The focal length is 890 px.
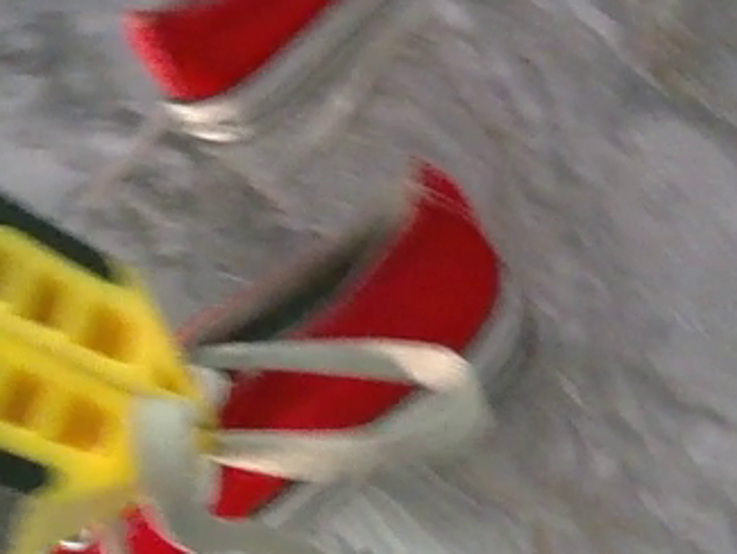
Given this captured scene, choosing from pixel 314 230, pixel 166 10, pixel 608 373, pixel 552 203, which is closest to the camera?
pixel 608 373

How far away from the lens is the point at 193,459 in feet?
0.56

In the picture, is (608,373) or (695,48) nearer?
(608,373)

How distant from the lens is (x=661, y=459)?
10.55 inches

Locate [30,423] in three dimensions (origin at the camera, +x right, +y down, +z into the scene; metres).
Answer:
(-0.058, 0.025, 0.156)

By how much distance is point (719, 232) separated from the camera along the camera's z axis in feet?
1.01

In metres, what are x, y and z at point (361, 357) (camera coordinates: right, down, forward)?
(-0.002, 0.022, 0.239)

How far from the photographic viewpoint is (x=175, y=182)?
44.8 cm

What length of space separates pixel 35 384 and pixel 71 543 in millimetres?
147

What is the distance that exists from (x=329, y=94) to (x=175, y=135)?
8.8cm

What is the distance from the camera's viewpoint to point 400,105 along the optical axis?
419mm

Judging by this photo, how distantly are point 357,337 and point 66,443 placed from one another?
0.449ft

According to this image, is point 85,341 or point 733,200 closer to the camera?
point 85,341

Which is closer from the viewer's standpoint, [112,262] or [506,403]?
[112,262]

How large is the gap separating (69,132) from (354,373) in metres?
0.34

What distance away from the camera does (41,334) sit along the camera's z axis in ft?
0.52

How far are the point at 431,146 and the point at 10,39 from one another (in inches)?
14.41

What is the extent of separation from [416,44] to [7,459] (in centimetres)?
34.0

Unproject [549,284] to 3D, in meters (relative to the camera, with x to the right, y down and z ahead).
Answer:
(0.067, 0.003, 0.324)

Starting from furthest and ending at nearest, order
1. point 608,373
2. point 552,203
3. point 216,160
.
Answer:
1. point 216,160
2. point 552,203
3. point 608,373

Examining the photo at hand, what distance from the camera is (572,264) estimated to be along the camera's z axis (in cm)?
32.5

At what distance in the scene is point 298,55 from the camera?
17.31 inches

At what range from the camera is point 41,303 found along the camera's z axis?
16.9 centimetres
